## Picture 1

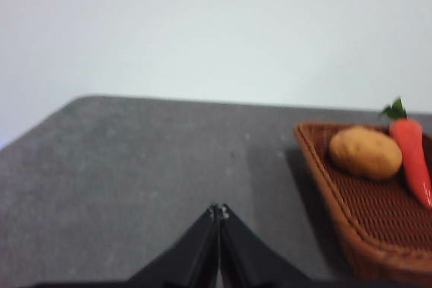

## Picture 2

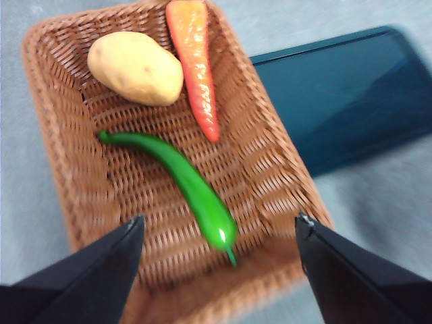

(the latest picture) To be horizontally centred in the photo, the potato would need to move right.
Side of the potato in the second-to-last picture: right.
